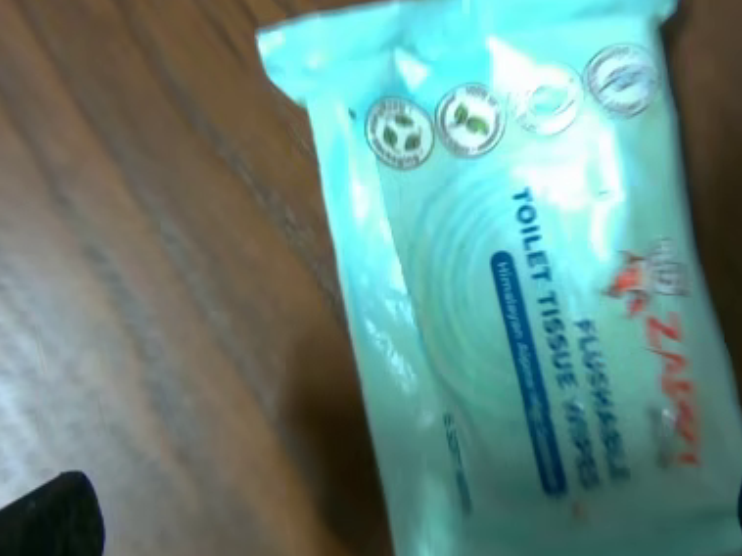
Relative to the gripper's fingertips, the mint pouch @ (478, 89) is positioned 1.4 cm to the right, 5.4 cm up and 5.9 cm forward.
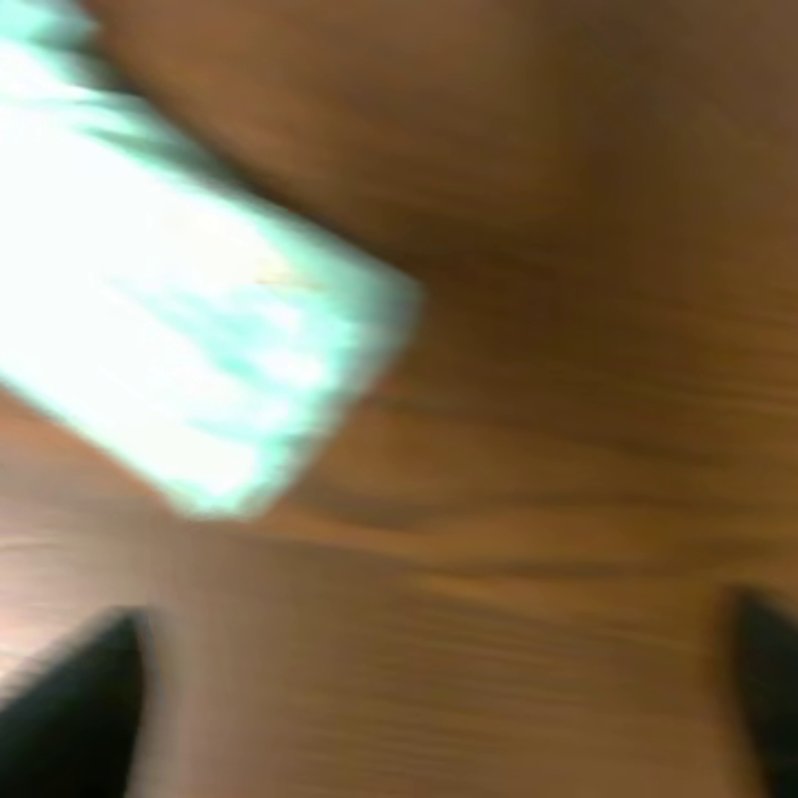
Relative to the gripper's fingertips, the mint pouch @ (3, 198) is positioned 11.6 cm to the left, 3.9 cm up and 12.9 cm forward.
